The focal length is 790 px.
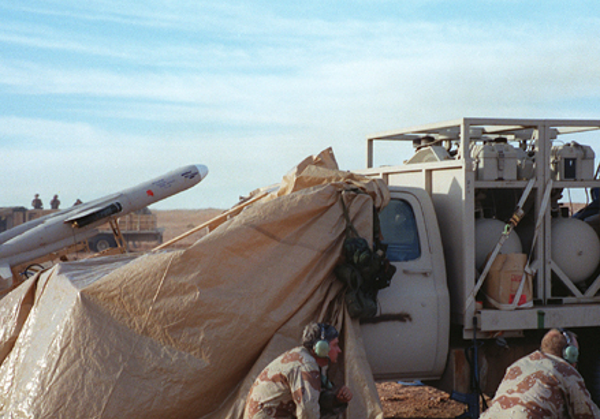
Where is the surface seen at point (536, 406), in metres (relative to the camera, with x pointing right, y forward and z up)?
(1.63, 5.33, -1.36)

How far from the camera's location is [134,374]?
6210 mm

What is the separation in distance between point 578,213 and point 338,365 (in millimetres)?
3341

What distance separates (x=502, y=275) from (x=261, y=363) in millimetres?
2311

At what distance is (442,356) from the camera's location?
697 centimetres

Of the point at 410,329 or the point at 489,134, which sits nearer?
the point at 410,329

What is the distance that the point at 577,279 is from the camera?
7.51m

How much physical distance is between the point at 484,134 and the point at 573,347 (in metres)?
3.10

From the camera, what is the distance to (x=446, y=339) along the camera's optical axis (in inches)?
274

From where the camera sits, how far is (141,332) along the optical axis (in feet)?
20.9

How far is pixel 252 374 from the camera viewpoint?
629 cm

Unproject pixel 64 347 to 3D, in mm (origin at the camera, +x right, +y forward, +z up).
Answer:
(-1840, 6339, -1086)

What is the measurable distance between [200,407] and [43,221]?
17800 mm

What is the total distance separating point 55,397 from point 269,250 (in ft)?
6.59

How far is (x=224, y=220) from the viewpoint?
24.2 feet

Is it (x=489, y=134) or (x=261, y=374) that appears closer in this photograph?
(x=261, y=374)

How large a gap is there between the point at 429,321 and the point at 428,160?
1.91 metres

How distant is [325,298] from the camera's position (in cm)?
666

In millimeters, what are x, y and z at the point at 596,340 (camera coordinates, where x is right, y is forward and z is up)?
(2896, 7521, -1282)

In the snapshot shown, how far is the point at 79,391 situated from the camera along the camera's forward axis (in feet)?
20.3
